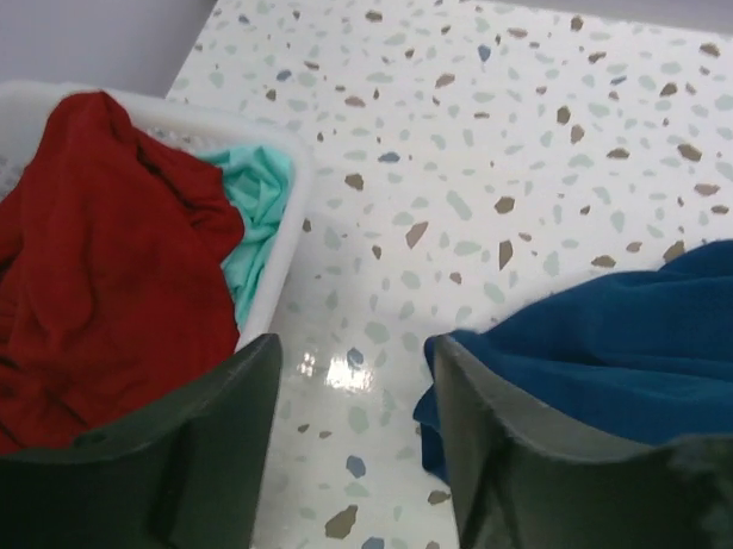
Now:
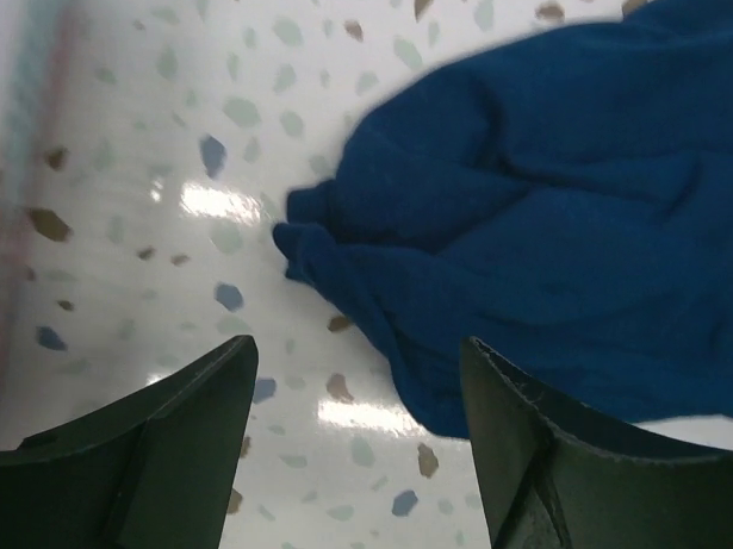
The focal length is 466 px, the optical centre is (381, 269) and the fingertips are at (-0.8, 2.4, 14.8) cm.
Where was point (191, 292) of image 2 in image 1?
[329, 460]
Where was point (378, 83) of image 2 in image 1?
[472, 314]
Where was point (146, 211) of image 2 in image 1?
[306, 398]
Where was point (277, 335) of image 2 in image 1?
[388, 502]
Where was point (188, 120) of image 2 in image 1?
[341, 337]
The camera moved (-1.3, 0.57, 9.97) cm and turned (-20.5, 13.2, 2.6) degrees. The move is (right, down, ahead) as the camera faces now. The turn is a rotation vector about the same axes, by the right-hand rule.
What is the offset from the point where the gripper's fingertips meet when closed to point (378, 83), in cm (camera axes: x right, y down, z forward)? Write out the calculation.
Same point in image 1: (472, 314)
Lens distortion: small
Without the rotation = (472, 314) rotated by (20.5, -13.2, -2.6) degrees = (362, 142)
Parallax in y = 142 − 83 = 59 px
Pixels from centre = 142 − 269 = -127 px
Depth = (focal length × move down − pixels from centre × move ahead) / parallax = (466 × 0.57 − (-127) × 9.97) / 59 = (265.62 − (-1266.19)) / 59 = 1531.81 / 59 = 26.0 cm
Right of the camera = (x − centre x) × depth / focal length = (378 − 381) × 26.0 / 466 = -0.2 cm
Down from the camera = (y − centre y) × depth / focal length = (83 − 269) × 26.0 / 466 = -10.4 cm
From the fingertips = (right, down, depth) − fingertips = (-0.2, -10.4, 26.0) − (-0.8, 2.4, 14.8) = (0.6, -12.8, 11.2) cm
Would closing now pinch that exact spot? no
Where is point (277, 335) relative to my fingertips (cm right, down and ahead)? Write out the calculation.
Same point in image 1: (388, 502)
Lens distortion: small, but the point shifts too little to triangulate reliably
Estimated depth ≈ 24.3 cm
Right of the camera = (x − centre x) × depth / focal length = (277 − 381) × 24.3 / 466 = -5.4 cm
Down from the camera = (y − centre y) × depth / focal length = (335 − 269) × 24.3 / 466 = 3.4 cm
From the fingertips = (right, down, depth) − fingertips = (-5.4, 3.4, 24.3) − (-0.8, 2.4, 14.8) = (-4.6, 1.0, 9.5) cm
Would closing now pinch that exact spot? no
